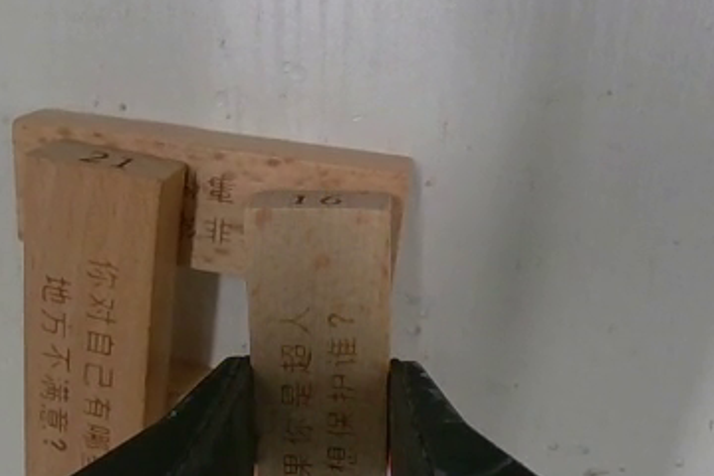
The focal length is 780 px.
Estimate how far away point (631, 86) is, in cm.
14.1
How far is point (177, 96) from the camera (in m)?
0.152
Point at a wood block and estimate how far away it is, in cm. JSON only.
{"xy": [100, 207], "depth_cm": 13.2}
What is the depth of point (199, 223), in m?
0.145
